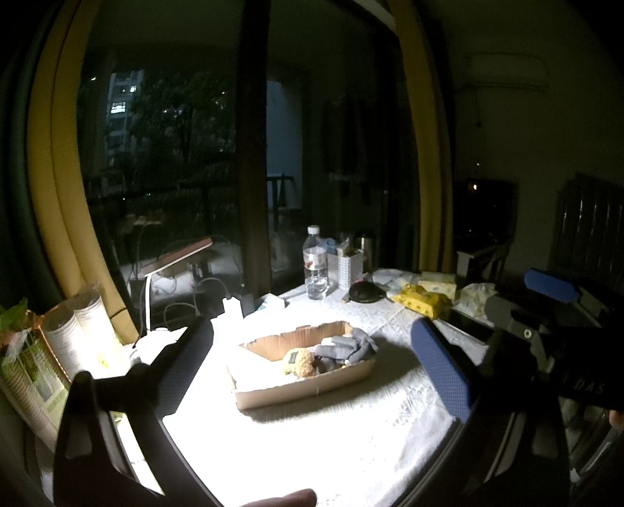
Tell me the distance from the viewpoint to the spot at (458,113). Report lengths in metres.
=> About 1.69 metres.
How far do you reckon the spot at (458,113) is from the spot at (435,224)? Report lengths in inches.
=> It comes to 64 inches.
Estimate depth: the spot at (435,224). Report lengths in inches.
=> It's about 39 inches away.
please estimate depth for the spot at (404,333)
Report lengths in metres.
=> The camera is 0.54 metres from the spot at (404,333).
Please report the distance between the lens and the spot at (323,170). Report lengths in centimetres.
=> It's about 90 centimetres away.
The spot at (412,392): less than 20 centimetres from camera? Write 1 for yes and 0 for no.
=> 0
